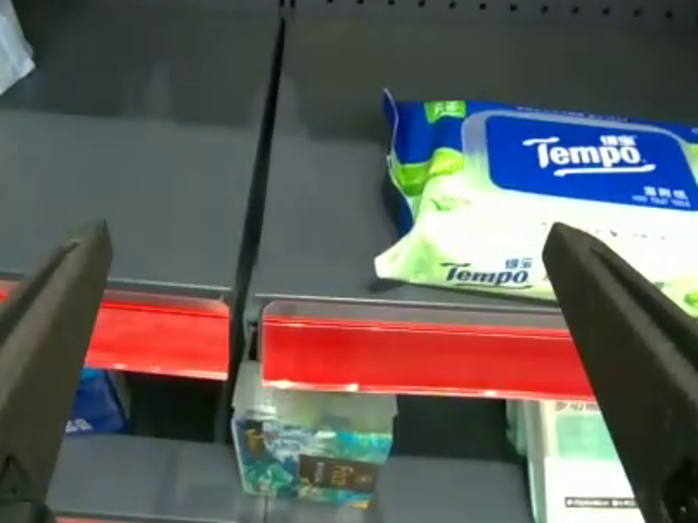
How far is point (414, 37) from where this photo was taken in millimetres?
451

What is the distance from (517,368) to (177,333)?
0.17 m

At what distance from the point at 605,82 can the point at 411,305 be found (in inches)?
10.09

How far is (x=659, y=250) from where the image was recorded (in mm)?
272

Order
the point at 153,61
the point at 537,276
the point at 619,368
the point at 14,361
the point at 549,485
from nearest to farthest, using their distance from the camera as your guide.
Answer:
the point at 14,361
the point at 619,368
the point at 537,276
the point at 153,61
the point at 549,485

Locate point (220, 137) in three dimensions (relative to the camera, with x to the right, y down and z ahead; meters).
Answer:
(-0.081, -0.079, 0.353)

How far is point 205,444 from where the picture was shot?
63.2cm

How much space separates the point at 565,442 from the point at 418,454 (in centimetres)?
15.2

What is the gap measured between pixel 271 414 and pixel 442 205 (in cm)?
26.1

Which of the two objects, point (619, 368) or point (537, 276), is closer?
point (619, 368)

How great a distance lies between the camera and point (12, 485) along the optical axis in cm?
7.5

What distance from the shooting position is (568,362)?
0.971ft

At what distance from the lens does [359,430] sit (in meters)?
0.46

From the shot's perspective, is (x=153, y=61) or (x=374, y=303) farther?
(x=153, y=61)

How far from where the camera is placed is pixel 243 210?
0.32m

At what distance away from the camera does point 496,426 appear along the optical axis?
68.1 centimetres

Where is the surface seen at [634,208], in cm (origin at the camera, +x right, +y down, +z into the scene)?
(13.0, -2.4, 27.6)

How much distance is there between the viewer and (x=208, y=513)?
587 mm

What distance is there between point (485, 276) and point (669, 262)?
0.08 m

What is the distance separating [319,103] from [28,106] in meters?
0.20

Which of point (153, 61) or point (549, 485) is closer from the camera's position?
point (153, 61)

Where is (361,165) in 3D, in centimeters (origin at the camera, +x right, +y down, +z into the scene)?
(0.7, -5.8, 34.8)

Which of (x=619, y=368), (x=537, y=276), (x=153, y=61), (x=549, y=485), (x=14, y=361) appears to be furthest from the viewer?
(x=549, y=485)
